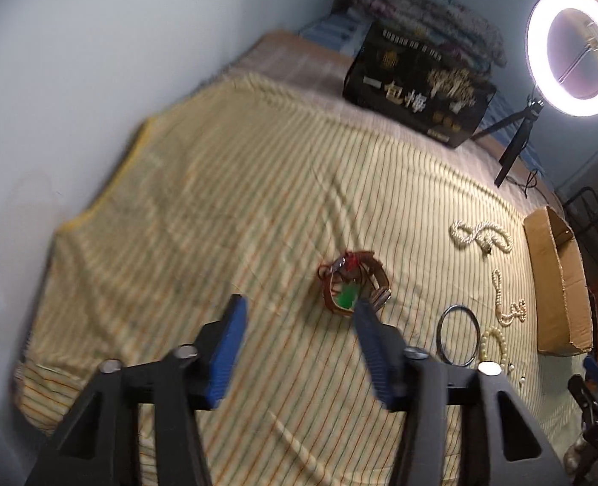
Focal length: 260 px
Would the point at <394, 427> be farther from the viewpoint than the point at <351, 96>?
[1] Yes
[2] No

[2]

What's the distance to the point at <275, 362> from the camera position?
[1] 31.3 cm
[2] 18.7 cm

[2]

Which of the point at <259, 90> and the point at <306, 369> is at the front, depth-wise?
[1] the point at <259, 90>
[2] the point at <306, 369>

[2]

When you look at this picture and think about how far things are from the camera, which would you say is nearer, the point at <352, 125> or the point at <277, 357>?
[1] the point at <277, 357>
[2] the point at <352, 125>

[1]

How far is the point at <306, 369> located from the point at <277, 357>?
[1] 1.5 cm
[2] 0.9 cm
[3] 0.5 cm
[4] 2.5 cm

[4]

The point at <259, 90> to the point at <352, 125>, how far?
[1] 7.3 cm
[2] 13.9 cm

[2]

